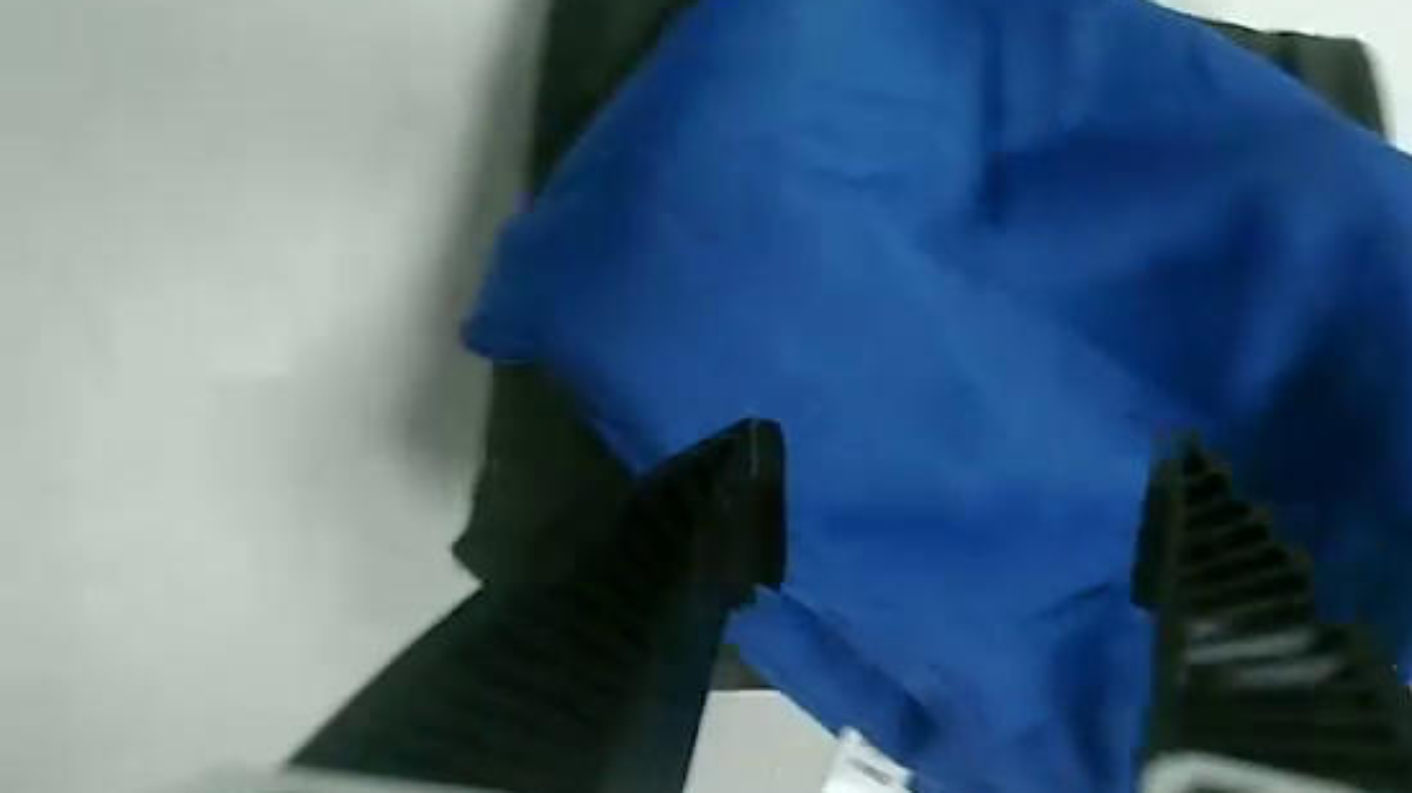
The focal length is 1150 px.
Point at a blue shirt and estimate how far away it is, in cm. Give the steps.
Location: (1028, 324)
Edges: (799, 701), (1229, 41)
Size in pixels = sqrt((1229 - 799)^2 + (701 - 41)^2) = 788 px
Actual size ≈ 14.3 cm
Distance from the camera = focal length * actual size / size in pixels = 1150 * 14.3 / 788 = 20.9 cm
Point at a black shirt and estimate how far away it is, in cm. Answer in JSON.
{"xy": [571, 65], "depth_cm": 22.3}
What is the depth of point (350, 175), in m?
0.23
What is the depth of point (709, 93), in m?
0.20
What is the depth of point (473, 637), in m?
0.09
